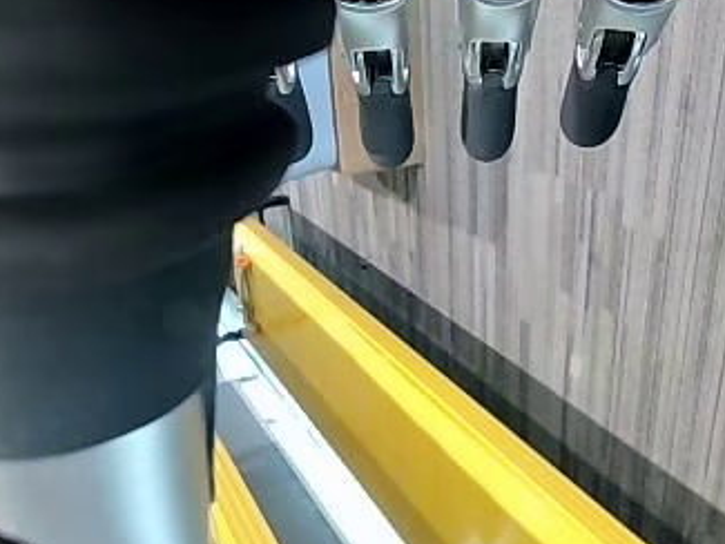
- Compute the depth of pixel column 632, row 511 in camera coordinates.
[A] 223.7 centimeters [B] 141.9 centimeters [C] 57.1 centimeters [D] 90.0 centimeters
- [D]
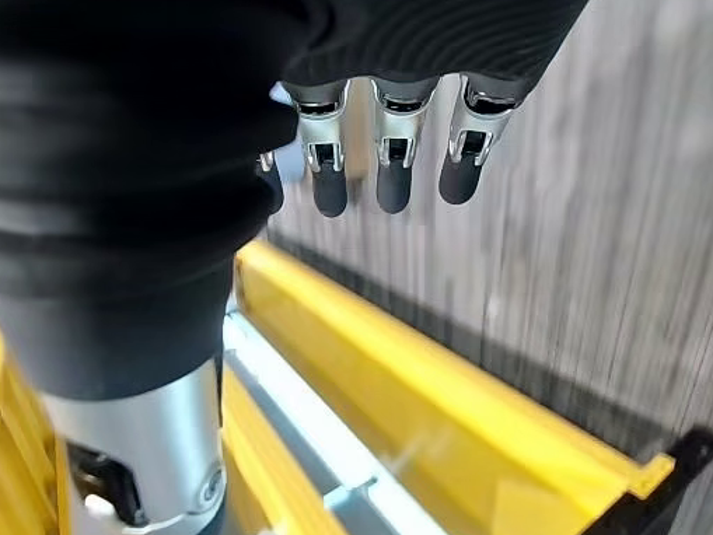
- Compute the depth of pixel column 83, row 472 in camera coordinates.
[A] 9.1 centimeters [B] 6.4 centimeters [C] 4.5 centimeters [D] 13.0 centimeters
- [B]
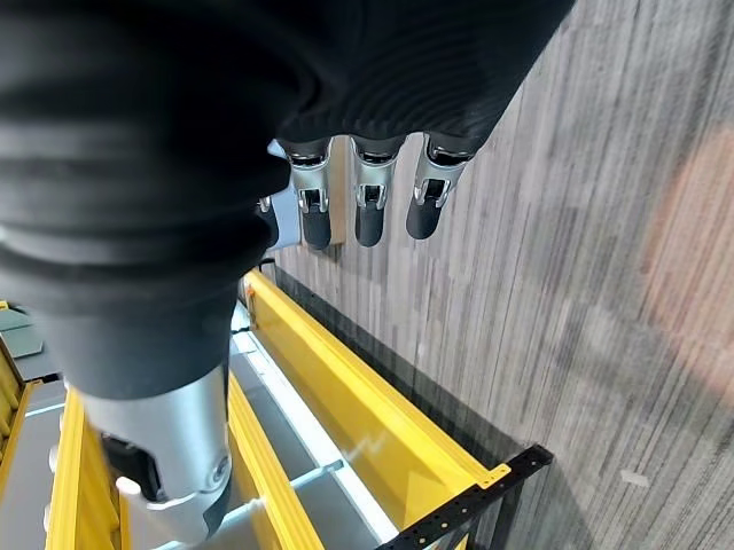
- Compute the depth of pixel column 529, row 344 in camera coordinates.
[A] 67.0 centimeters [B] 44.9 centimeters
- [A]
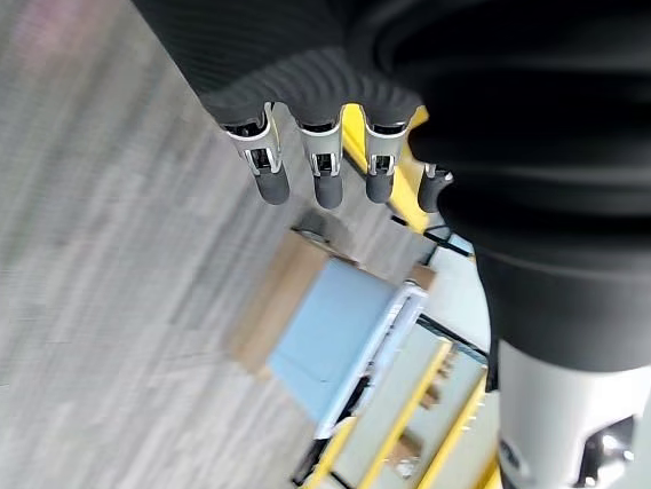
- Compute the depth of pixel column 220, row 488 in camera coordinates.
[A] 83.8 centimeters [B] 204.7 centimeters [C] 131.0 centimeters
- [C]
